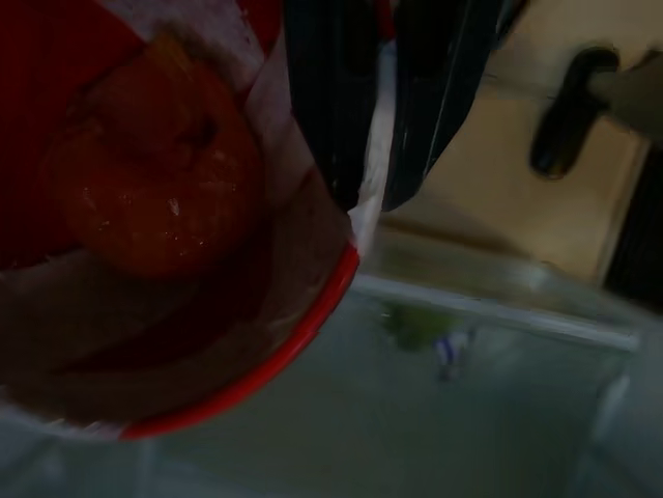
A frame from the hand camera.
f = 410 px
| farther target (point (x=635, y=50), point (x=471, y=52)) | point (x=635, y=50) |
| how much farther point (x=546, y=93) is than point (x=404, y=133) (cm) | 54.0 |
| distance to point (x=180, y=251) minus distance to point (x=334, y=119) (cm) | 8.4 |
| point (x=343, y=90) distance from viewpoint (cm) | 6.6 |
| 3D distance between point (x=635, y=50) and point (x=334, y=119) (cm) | 75.1 |
